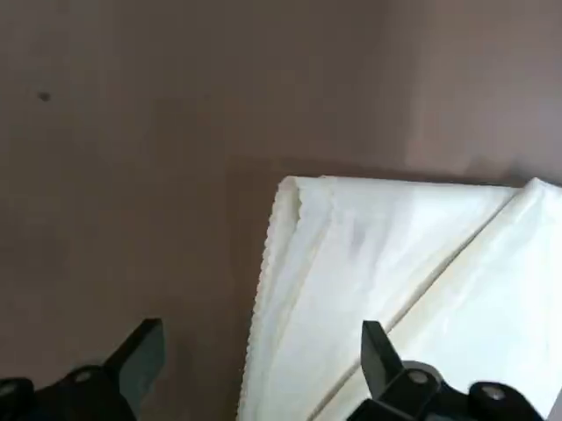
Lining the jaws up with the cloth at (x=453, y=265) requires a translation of five inches right and zero inches up.
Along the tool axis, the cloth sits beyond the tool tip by three inches.
